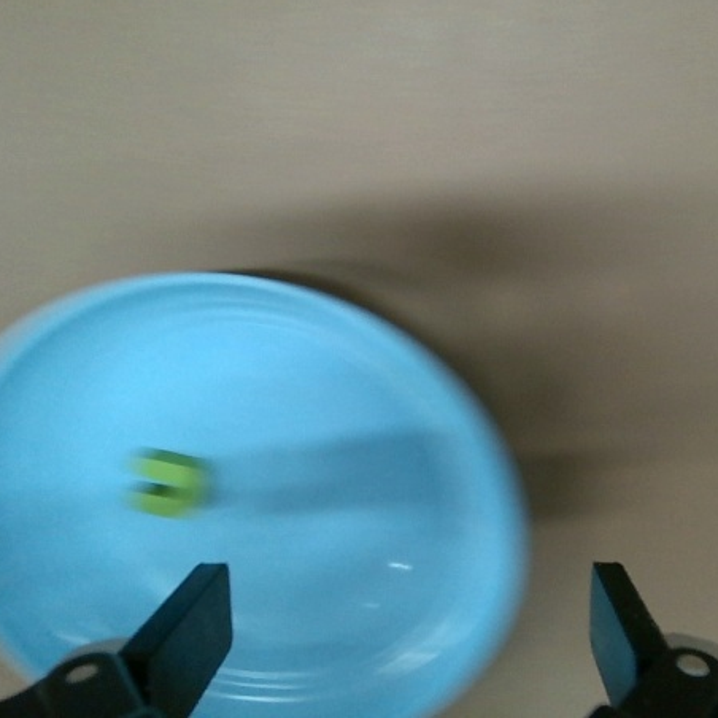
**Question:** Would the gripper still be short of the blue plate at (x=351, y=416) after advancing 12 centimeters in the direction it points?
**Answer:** No

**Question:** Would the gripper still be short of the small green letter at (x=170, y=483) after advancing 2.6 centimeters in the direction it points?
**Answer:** Yes

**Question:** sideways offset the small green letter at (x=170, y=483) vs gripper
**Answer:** 9.4 centimeters left or so.

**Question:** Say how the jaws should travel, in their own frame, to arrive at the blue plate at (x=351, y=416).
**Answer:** The gripper should go 2.5 centimeters left, 3.1 centimeters up and 5.8 centimeters forward.

